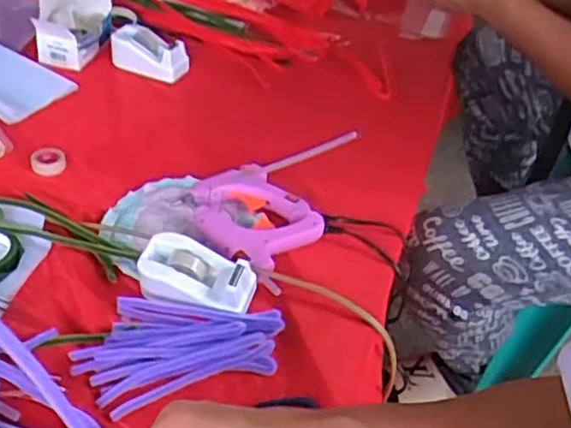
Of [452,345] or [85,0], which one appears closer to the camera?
[452,345]

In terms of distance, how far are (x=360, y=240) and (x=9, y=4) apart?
0.831 meters

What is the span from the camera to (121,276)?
640mm

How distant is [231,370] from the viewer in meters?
0.554

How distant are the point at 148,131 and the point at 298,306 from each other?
0.409 m

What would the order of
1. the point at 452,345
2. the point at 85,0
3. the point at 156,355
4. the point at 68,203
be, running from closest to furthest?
the point at 156,355 → the point at 68,203 → the point at 452,345 → the point at 85,0

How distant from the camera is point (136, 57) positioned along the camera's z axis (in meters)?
0.967

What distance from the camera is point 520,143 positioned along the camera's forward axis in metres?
1.150

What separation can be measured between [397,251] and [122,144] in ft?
1.347

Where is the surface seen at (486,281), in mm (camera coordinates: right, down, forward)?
(222, 74, 758)

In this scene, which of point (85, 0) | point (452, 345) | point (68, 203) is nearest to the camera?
point (68, 203)

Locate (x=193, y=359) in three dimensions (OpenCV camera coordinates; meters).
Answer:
(-0.076, 0.119, 0.550)

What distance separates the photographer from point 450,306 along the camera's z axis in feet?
2.581

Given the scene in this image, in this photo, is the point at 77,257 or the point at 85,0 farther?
the point at 85,0

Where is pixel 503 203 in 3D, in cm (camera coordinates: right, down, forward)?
(24.2, -1.2, 76.0)

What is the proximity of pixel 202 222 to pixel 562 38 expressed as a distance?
1.468 feet

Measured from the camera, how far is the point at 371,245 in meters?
0.694

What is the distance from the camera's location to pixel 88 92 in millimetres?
904

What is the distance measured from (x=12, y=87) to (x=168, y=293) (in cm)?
43.6

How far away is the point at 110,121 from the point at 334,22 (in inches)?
15.75

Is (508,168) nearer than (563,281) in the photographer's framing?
No

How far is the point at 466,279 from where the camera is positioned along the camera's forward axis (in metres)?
0.760

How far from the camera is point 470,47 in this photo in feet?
3.355
